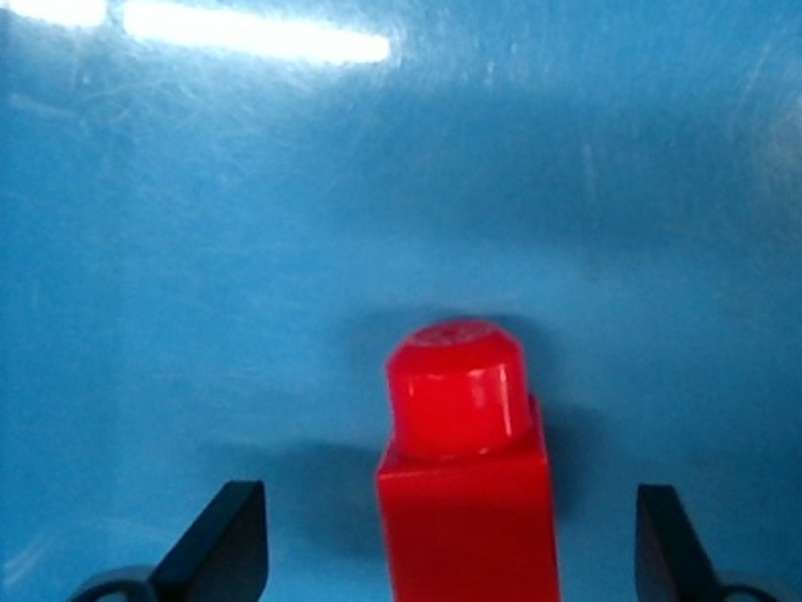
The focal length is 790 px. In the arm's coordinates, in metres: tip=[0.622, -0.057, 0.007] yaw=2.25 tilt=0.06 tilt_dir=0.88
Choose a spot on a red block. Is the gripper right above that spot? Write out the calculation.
Red block: pixel (466, 523)
Going straight down, the gripper lands at: (449, 545)
Offset right in the image ≈ 0.005 m
Offset up in the image ≈ 0.015 m
Image right, in the arm's axes = (cos(yaw), sin(yaw)) = (cos(2.25), sin(2.25)) = (-0.628, 0.778)
Image up, in the arm's axes = (-sin(yaw), cos(yaw)) = (-0.778, -0.628)
Move = offset right · image right + offset up · image up = 0.005 · (-0.628, 0.778) + 0.015 · (-0.778, -0.628) = (-0.015, -0.006) m
Goal = tip + move = (0.622, -0.057) + (-0.015, -0.006) = (0.607, -0.063) m
Distance to move = √((-0.015)² + (-0.006)²) = 0.016 m
Lined up (within 0.02 m)? 0.016 < 0.02, so yes
